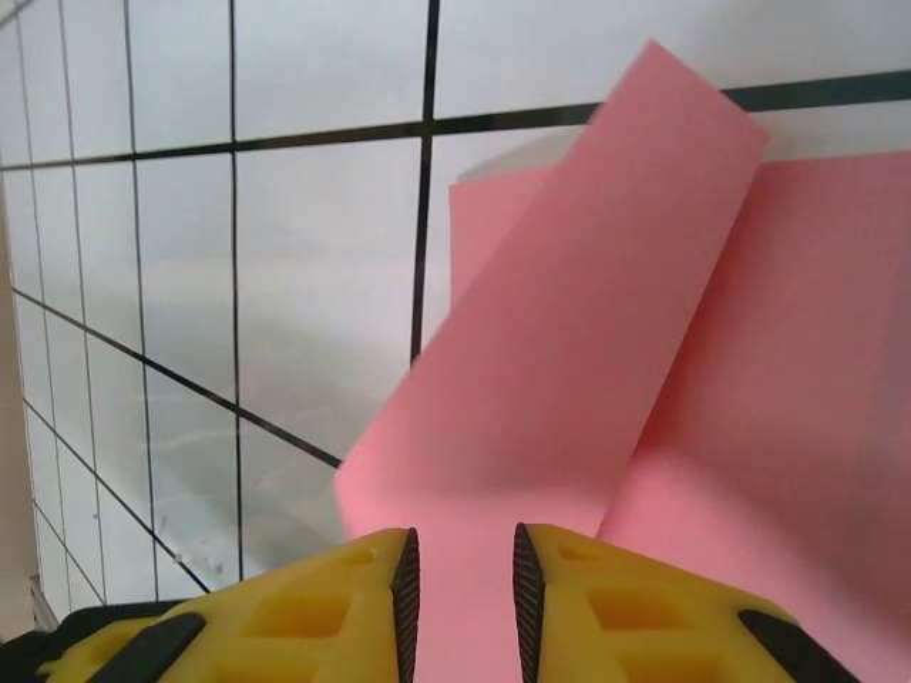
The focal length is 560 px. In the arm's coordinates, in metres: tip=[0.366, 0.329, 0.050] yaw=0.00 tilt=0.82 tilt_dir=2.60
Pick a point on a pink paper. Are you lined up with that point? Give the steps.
Pink paper: at (514, 423)
Going straight down, the gripper lands at: (583, 496)
Offset right in the picture ~ -0.001 m
Offset up in the picture ~ 0.020 m
Picture right, in the arm's axes = (cos(yaw), sin(yaw)) = (cos(0.00), sin(0.00)) = (1.000, 0.000)
Picture up, in the arm's axes = (-sin(yaw), cos(yaw)) = (0.000, 1.000)
Move = offset right * picture right + offset up * picture up = -0.001 * (1.000, 0.000) + 0.020 * (0.000, 1.000) = (-0.001, 0.020) m
Goal = tip + move = (0.366, 0.329) + (-0.001, 0.020) = (0.365, 0.349) m
Length of the move = sqrt((-0.001)**2 + 0.020**2) = 0.02002 m
Lined up (within 0.02 m)? 0.02002 >= 0.02, so no
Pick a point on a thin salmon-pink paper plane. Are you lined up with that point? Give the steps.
Thin salmon-pink paper plane: at (618, 320)
Going straight down, the gripper lands at: (583, 496)
Offset right in the picture ~ 0.015 m
Offset up in the picture ~ 0.038 m
Picture right, in the arm's axes = (cos(yaw), sin(yaw)) = (cos(0.00), sin(0.00)) = (1.000, 0.000)
Picture up, in the arm's axes = (-sin(yaw), cos(yaw)) = (0.000, 1.000)
Move = offset right * picture right + offset up * picture up = 0.015 * (1.000, 0.000) + 0.038 * (0.000, 1.000) = (0.015, 0.038) m
Goal = tip + move = (0.366, 0.329) + (0.015, 0.038) = (0.381, 0.367) m
Length of the move = sqrt(0.015**2 + 0.038**2) = 0.041 m
Lined up (within 0.02 m)? 0.041 >= 0.02, so no
